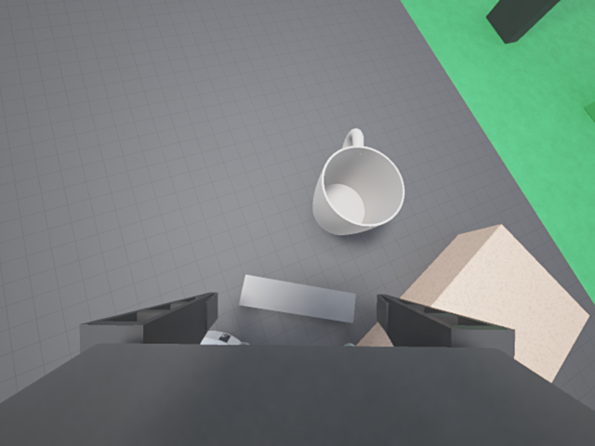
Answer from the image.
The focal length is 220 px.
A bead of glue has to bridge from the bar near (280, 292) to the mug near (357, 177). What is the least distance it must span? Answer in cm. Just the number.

5.3

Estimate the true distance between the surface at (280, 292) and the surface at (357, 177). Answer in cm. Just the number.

13.8

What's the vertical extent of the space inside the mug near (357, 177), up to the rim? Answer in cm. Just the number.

6.2

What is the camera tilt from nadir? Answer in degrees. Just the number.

17

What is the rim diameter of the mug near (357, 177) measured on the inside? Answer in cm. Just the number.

6.8

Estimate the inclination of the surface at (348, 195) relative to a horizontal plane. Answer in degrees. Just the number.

0

